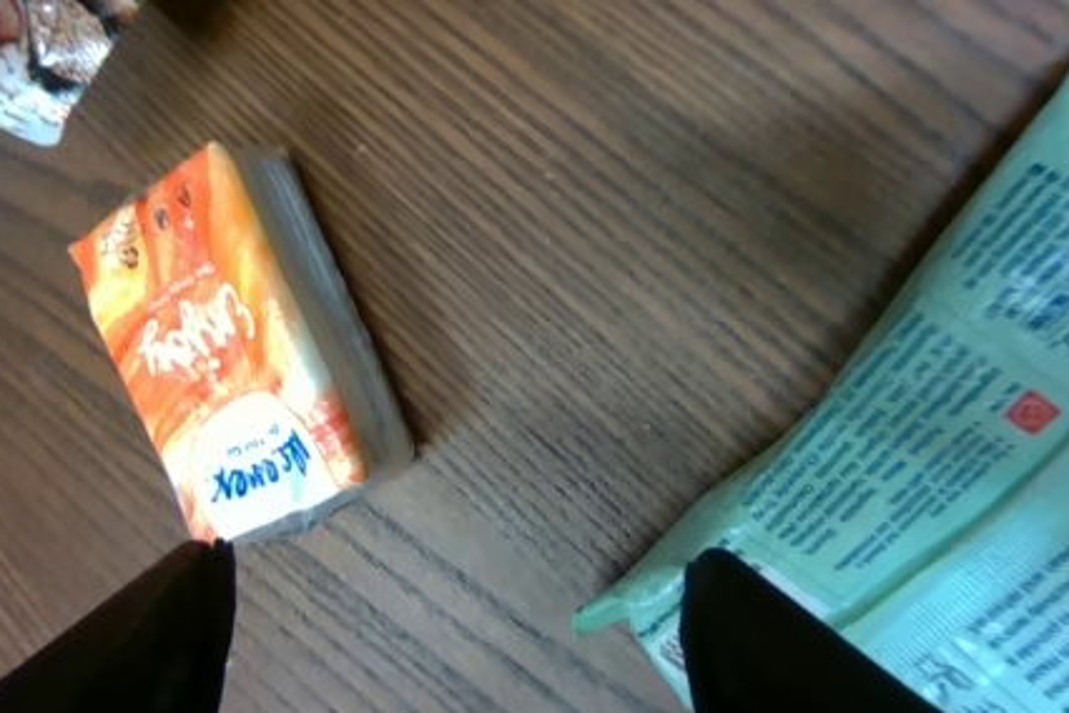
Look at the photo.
In the real world, how wide is the packet @ (222, 305) in millimeters? No need to be exact. Return JSON.
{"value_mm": 52}
What size is the packet @ (222, 305) along its longest edge in millimeters? No need to be exact. Return JSON.
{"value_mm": 76}
